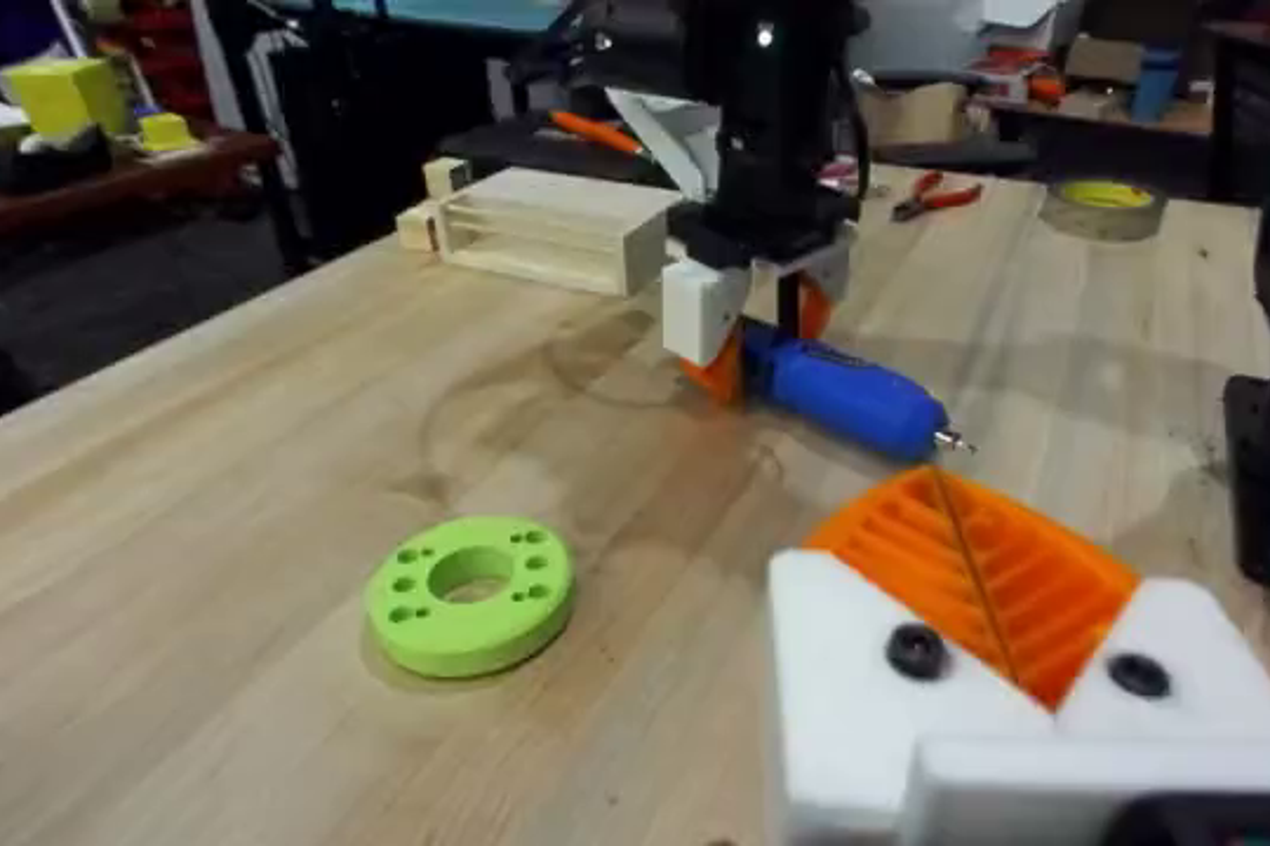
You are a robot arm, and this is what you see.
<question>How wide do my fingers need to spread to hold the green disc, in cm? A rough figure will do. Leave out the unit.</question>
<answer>9</answer>
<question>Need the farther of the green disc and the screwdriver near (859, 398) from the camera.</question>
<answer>screwdriver</answer>
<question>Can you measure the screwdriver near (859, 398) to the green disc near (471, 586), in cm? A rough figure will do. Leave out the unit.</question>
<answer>23</answer>
